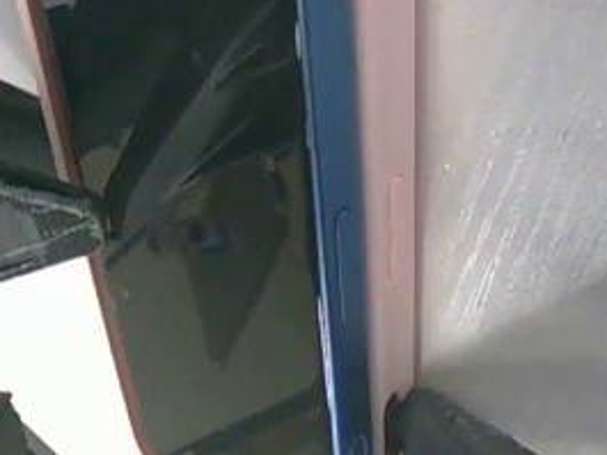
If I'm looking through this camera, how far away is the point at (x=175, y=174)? 14.1 centimetres.
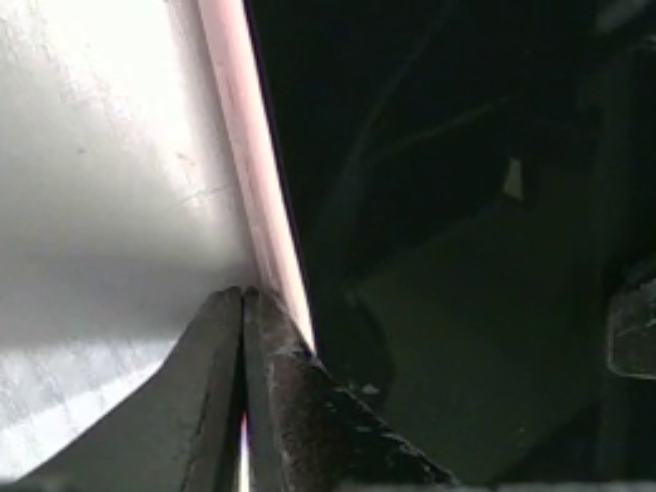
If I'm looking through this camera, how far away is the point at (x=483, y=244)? 13.3 centimetres.
